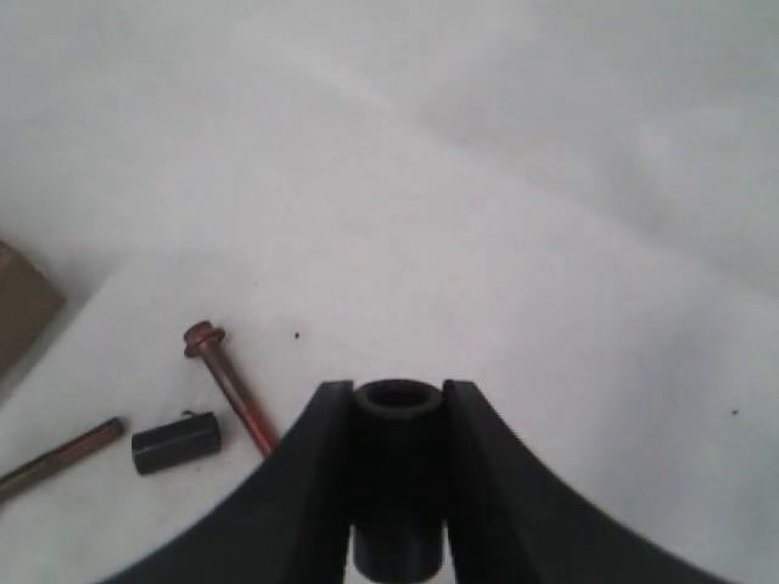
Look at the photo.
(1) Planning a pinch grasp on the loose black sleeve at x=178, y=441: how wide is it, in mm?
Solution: 17mm
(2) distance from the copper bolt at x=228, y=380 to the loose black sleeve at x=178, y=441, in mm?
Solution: 32mm
